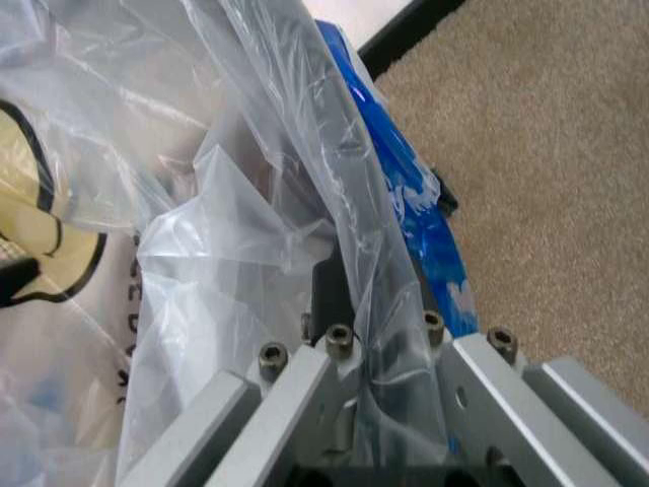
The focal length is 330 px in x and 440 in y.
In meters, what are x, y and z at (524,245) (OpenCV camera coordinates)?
(0.213, 0.000, 0.342)

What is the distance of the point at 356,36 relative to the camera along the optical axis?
1.454 ft

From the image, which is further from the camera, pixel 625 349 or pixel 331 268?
pixel 625 349

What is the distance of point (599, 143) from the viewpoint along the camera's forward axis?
0.330 meters

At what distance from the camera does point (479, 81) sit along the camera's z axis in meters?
0.414

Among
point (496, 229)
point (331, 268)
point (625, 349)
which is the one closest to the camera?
point (331, 268)

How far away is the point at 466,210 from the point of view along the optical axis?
386 mm

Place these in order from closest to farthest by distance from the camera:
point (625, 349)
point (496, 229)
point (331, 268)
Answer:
point (331, 268)
point (625, 349)
point (496, 229)

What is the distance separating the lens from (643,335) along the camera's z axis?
0.900 feet

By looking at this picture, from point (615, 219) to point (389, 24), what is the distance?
0.307 metres

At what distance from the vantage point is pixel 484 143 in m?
0.394

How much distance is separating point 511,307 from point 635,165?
0.151 m

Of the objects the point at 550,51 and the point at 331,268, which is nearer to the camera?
the point at 331,268

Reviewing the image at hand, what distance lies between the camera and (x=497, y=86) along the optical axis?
399mm

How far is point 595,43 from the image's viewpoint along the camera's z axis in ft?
1.158

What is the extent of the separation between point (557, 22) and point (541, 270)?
0.738 ft

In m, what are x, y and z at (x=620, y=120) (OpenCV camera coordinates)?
(0.299, -0.093, 0.326)

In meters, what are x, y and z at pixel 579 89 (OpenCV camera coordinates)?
(0.278, -0.125, 0.351)

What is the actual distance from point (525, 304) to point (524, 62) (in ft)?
0.722

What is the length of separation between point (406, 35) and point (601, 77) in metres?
0.228

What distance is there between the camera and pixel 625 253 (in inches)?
11.69

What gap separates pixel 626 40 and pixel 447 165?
0.634 feet
